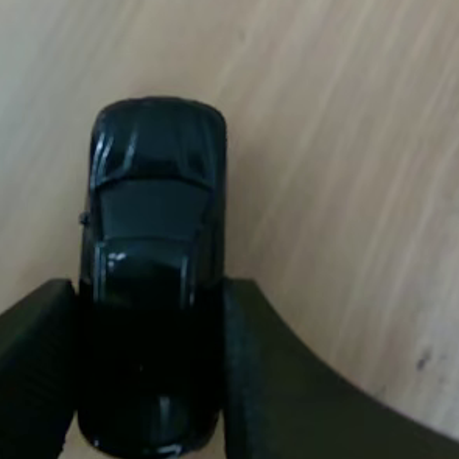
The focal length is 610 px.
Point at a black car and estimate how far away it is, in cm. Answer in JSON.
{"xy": [154, 220], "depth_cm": 11.0}
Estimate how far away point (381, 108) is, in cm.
14.2
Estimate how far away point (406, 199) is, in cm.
13.8
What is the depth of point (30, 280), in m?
0.137
